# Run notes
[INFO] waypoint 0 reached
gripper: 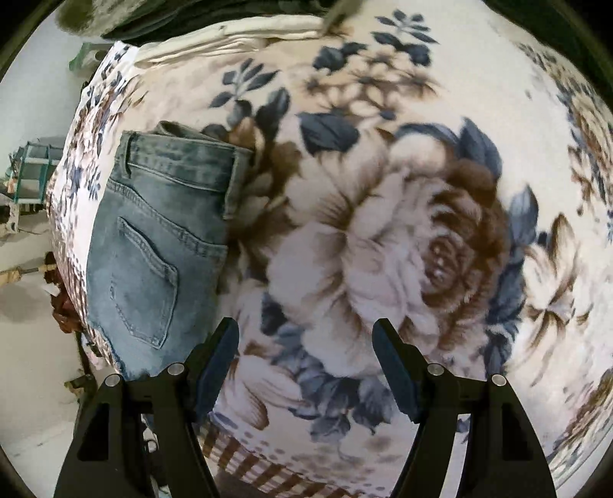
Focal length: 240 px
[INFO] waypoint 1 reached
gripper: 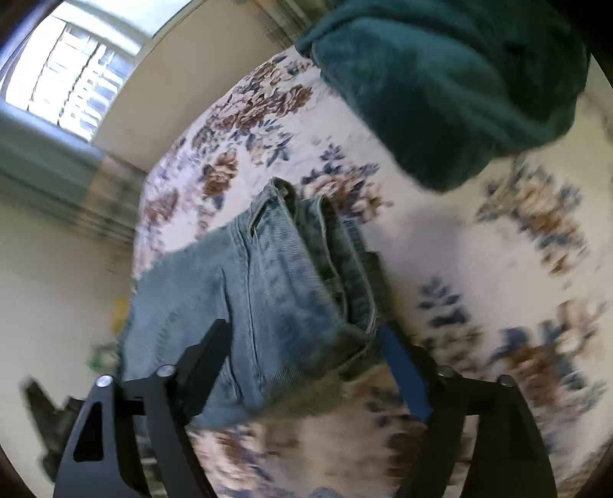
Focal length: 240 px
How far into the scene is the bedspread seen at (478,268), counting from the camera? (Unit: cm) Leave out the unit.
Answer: 24.2
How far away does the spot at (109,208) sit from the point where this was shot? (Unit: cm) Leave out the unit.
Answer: 118.8
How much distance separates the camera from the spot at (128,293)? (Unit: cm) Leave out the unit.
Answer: 150.6
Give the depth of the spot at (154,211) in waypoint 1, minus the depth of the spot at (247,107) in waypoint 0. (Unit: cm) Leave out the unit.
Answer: 60.7
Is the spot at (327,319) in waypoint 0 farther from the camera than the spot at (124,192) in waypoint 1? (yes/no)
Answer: No
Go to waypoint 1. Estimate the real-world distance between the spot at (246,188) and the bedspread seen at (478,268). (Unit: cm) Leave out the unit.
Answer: 46.0
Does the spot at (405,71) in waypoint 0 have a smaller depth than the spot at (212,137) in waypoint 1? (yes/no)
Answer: Yes
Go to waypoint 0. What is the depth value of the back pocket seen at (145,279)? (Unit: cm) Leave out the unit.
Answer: 20.5
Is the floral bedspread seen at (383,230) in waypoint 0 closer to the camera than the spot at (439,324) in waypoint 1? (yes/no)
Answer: Yes
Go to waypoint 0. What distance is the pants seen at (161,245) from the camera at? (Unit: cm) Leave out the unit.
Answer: 19.7
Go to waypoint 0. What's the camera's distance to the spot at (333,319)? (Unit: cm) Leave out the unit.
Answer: 18.6
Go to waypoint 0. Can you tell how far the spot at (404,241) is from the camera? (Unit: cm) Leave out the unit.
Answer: 16.6
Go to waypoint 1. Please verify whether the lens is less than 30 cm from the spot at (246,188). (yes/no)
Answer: No
